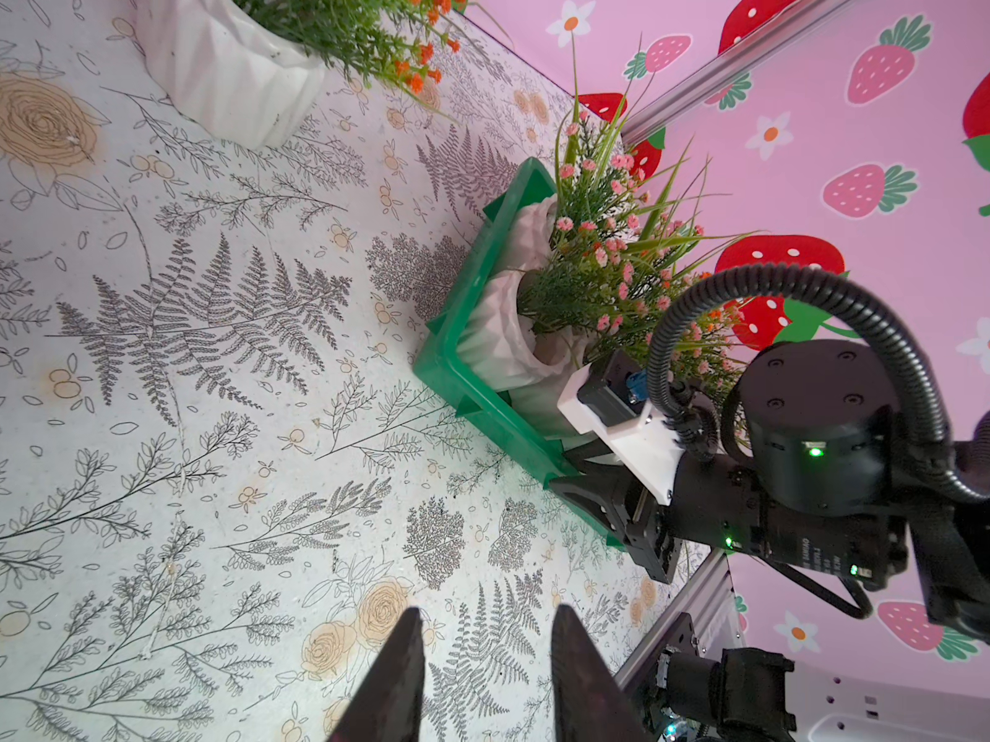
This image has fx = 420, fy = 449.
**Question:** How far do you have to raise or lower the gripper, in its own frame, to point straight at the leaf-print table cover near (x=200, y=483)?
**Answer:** Down 2.3 inches

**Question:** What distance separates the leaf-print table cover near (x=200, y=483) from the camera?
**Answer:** 8.7 inches

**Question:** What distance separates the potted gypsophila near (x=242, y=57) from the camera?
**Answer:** 8.4 inches

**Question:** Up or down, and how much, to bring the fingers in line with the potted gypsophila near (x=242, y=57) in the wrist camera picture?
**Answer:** Up 5.2 inches

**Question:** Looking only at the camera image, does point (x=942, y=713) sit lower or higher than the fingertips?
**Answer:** Lower

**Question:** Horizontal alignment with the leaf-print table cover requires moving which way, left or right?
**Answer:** Left

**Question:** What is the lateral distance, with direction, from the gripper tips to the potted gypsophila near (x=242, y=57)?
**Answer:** Left 5.1 inches

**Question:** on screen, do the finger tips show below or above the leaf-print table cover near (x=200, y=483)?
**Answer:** Below

